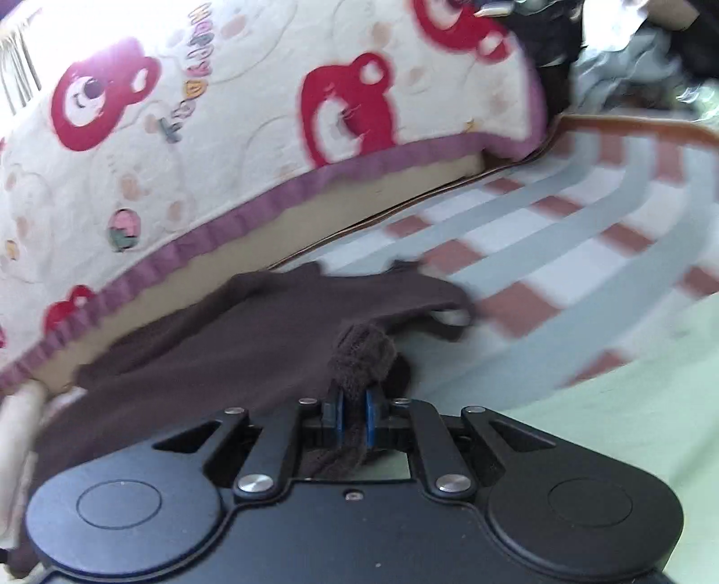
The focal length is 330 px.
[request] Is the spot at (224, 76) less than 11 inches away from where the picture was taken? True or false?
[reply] False.
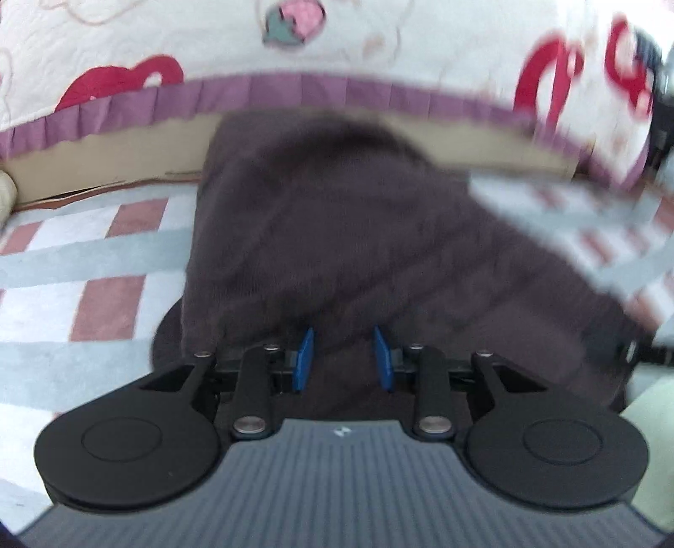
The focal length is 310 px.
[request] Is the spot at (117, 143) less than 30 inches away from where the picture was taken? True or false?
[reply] True.
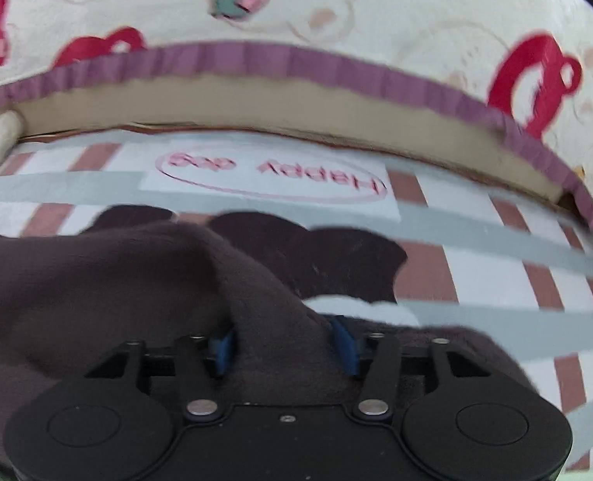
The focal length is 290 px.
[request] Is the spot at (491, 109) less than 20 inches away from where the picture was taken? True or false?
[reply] True.
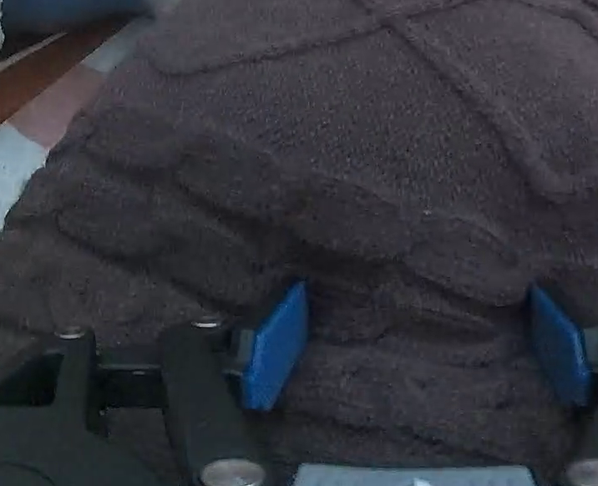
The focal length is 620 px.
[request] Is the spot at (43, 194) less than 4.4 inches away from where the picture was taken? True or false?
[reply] False.
